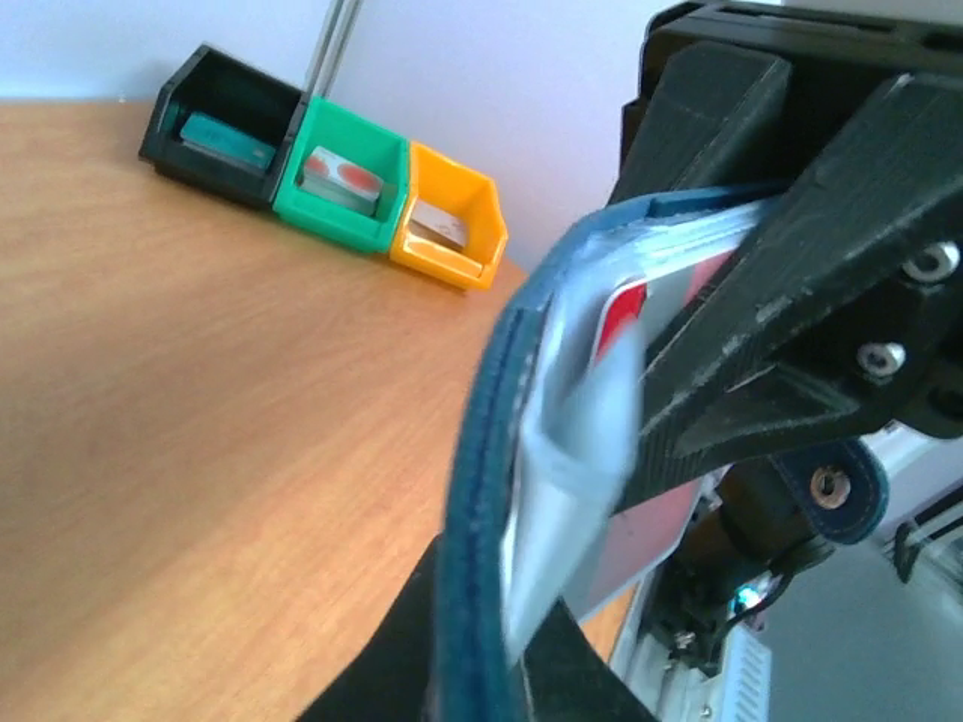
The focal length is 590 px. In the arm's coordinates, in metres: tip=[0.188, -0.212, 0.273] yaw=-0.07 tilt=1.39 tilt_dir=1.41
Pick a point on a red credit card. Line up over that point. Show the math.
Red credit card: at (623, 307)
Spot straight below the gripper: (480, 565)
Gap right in the image ≈ -0.004 m
Gap up in the image ≈ 0.012 m
Image right, in the arm's axes = (cos(yaw), sin(yaw)) = (cos(-0.07), sin(-0.07)) = (0.998, -0.070)
Image up, in the arm's axes = (-sin(yaw), cos(yaw)) = (0.070, 0.998)
Move = gap right × image right + gap up × image up = -0.004 × (0.998, -0.070) + 0.012 × (0.070, 0.998) = (-0.003, 0.012) m
Target = tip + move = (0.188, -0.212) + (-0.003, 0.012) = (0.185, -0.200) m
Distance to move = √((-0.003)² + 0.012²) = 0.012 m
Lined up before moving (within 0.02 m)? 0.012 < 0.02, so yes
